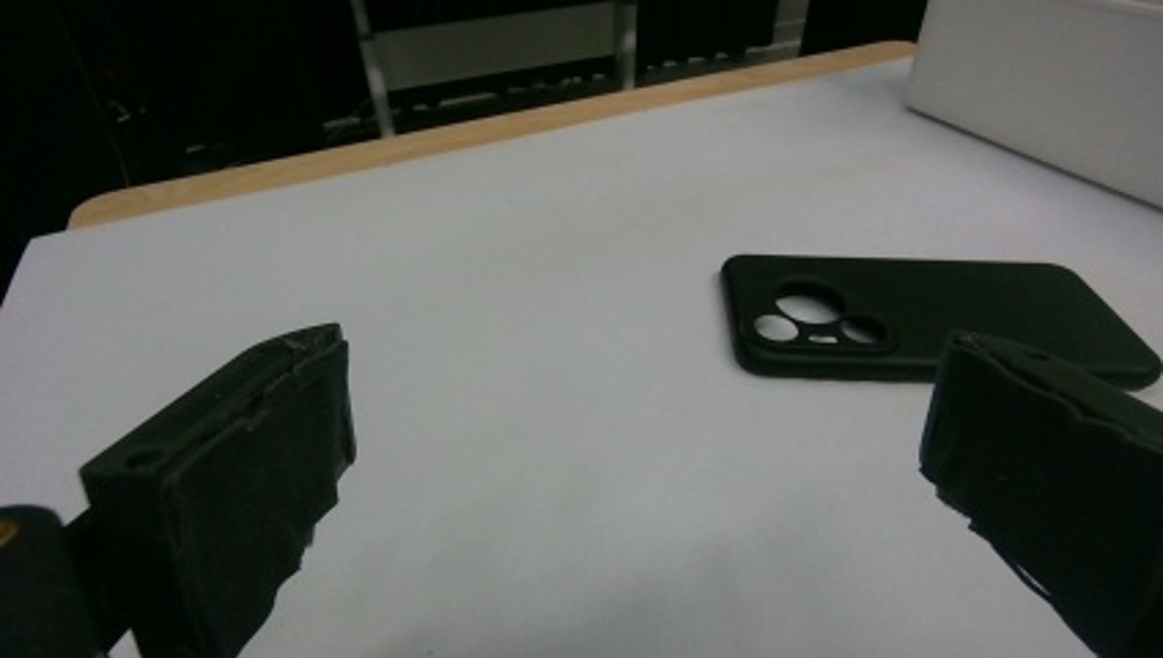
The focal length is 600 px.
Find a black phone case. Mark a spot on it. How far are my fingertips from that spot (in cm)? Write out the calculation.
Where the fingertips would meet: pixel (632, 369), depth ≈ 11.4 cm
Black phone case: pixel (903, 302), depth ≈ 25.8 cm
Forward = object depth − fingertip depth = 25.8 − 11.4 = 14.4 cm
Right of the fingertips ≈ 13.1 cm
Down from the fingertips ≈ -1.9 cm
Total distance = √(forward² + right² + down²) = √(14.4² + 13.1² + (-1.9)²) = 19.6 cm
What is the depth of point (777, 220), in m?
0.331
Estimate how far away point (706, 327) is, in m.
0.263
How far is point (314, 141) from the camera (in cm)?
157.2
